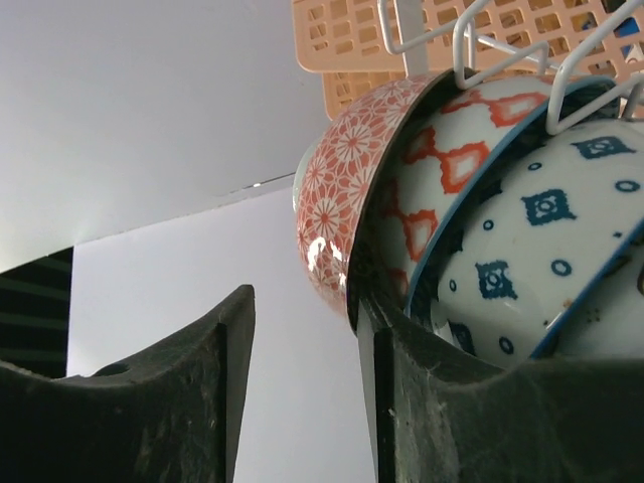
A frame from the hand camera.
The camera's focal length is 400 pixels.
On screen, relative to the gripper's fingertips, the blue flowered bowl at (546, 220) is higher.
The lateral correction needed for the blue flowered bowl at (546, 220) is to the right.
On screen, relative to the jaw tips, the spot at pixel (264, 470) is lower.
